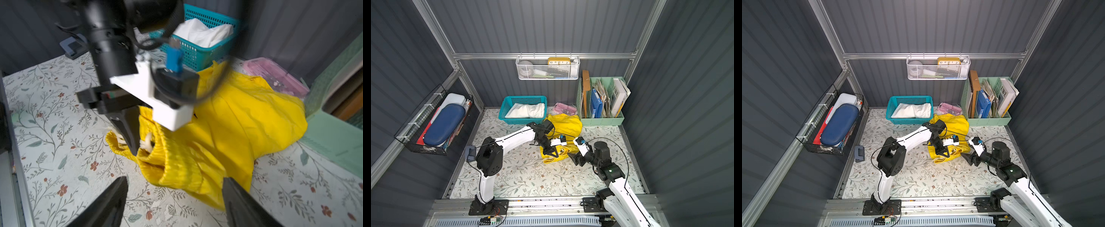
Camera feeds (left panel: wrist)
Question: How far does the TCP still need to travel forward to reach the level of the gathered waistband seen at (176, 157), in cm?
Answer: 3.1 cm

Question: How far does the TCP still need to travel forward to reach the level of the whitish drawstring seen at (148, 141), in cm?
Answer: 6.2 cm

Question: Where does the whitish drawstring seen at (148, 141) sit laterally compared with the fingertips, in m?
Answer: 0.035 m to the left

